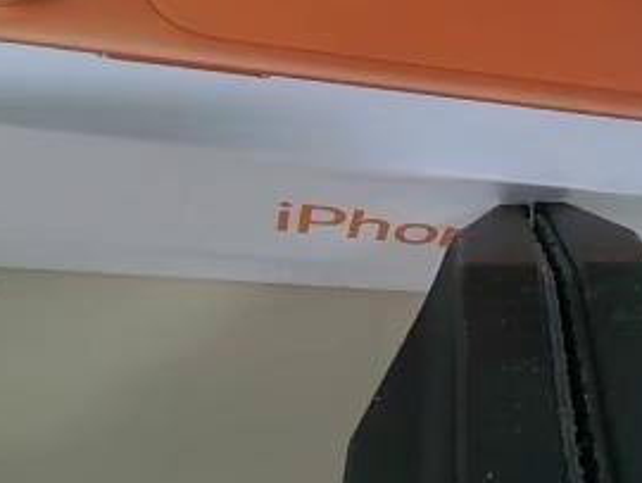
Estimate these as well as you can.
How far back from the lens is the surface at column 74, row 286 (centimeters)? I'd say 12.3cm.
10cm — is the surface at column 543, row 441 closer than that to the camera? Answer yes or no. yes
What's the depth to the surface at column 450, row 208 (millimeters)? The depth is 96mm.
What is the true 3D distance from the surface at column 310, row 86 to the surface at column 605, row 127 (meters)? The distance is about 0.030m.
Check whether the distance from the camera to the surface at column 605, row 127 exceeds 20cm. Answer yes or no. no
